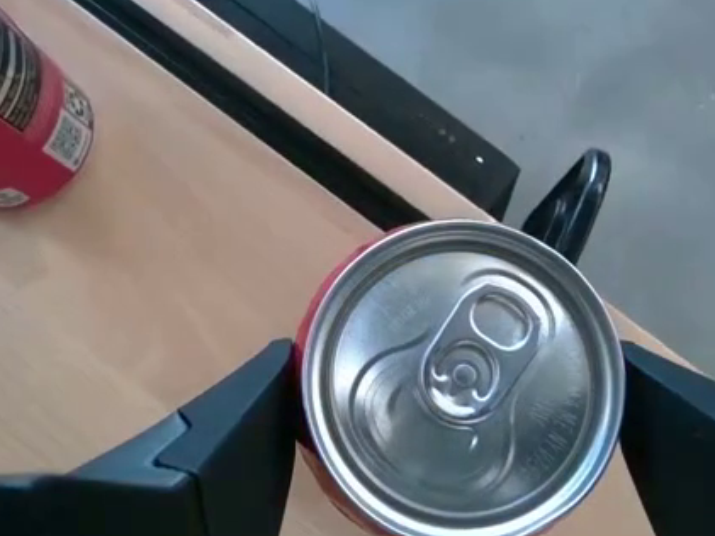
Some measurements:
Q1. What's the depth to the spot at (x=141, y=385)? In meters, please.
A1. 0.215m

Q2. Estimate the distance from the camera to the red can at (x=459, y=387). In meters, please.
A2. 0.091m

Q3. How far away from the viewer does the spot at (x=688, y=167) sit? In meters, please.
A3. 1.077m

Q4. Determine the additional camera distance of the spot at (x=99, y=351) over the spot at (x=527, y=407). In meters, please.
A4. 0.128m

